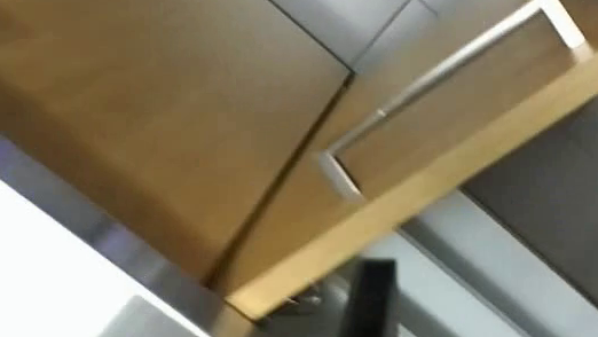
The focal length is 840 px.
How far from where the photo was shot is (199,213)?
60.6 centimetres

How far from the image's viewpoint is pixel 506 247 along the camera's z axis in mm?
1193

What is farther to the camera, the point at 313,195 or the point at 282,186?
the point at 282,186

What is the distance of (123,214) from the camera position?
21.33 inches

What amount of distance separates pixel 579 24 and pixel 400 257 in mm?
468

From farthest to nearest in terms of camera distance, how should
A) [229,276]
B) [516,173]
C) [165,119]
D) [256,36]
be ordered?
[516,173] > [256,36] > [165,119] > [229,276]

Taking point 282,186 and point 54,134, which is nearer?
point 54,134

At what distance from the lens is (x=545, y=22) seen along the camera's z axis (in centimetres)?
52.2

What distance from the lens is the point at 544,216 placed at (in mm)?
1290

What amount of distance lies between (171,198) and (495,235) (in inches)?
27.77

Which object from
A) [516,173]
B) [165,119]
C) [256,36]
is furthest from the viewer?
[516,173]

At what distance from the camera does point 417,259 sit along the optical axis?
0.904 meters

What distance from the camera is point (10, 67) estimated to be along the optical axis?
0.595 meters

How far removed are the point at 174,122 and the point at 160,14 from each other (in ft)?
0.662

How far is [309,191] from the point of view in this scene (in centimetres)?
61.0

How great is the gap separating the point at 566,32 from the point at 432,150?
99mm

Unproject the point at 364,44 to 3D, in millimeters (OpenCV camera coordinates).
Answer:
(99, -185, 1259)

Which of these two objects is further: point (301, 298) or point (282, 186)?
point (282, 186)

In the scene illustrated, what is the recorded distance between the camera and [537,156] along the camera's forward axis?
1266 mm

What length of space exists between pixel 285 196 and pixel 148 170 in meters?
0.108

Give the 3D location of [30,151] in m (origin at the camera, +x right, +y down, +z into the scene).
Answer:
(-0.153, -0.009, 0.533)

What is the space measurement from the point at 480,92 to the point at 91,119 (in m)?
0.270

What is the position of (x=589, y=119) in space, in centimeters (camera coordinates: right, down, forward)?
(44.1, -7.6, 123.3)
